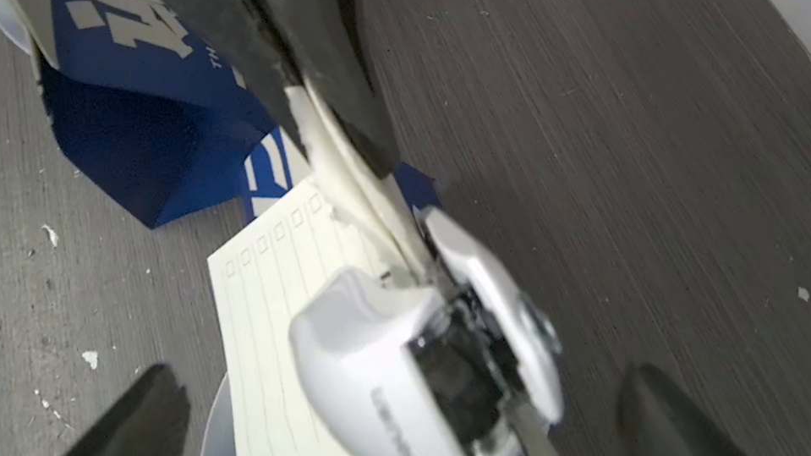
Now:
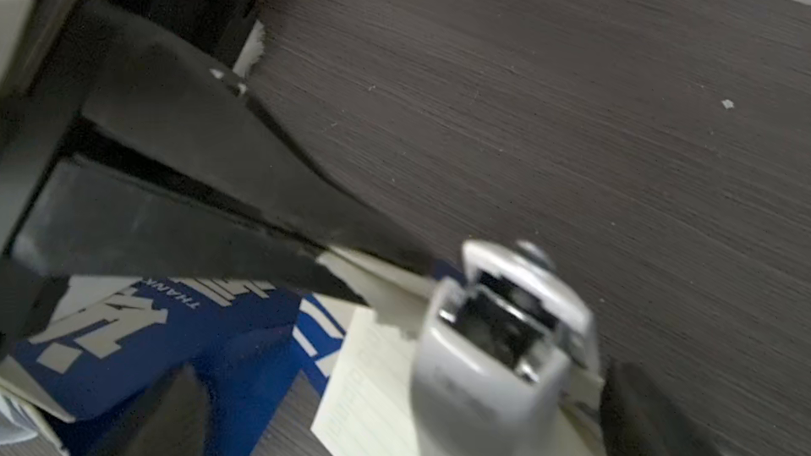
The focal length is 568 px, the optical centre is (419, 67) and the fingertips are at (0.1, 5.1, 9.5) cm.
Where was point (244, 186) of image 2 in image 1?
out of view
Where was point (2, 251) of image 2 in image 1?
out of view
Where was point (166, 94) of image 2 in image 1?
out of view
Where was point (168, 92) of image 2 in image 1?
out of view
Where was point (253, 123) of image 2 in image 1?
out of view
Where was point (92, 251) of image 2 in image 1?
out of view
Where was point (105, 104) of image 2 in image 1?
out of view
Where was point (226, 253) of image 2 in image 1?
[213, 14]
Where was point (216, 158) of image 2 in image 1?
out of view
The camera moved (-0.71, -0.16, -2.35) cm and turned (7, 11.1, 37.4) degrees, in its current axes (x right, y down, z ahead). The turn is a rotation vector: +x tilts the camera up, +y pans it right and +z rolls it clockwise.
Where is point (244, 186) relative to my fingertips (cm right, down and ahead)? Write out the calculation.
In image 1: out of view, so can't triangulate
Depth by eye ≈ 11.6 cm
Right of the camera = (x - centre x) * depth / focal length = (244 - 419) * 11.6 / 568 = -3.6 cm
Down from the camera = (y - centre y) * depth / focal length = (186 - 67) * 11.6 / 568 = 2.4 cm
From the fingertips = (right, down, depth) - fingertips = (-3.6, 2.4, 11.6) - (0.1, 5.1, 9.5) = (-3.7, -2.7, 2.1) cm
If I closed now, would that point be between the fingertips? no
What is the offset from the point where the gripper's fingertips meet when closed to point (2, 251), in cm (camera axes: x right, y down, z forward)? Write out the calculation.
In image 1: out of view, so can't triangulate
Depth by eye ≈ 10.8 cm
Right of the camera ≈ -7.9 cm
Down from the camera ≈ 3.3 cm
From the fingertips = (right, down, depth) - fingertips = (-7.9, 3.3, 10.8) - (0.1, 5.1, 9.5) = (-8.0, -1.8, 1.3) cm
If I closed now, would that point be between the fingertips? no
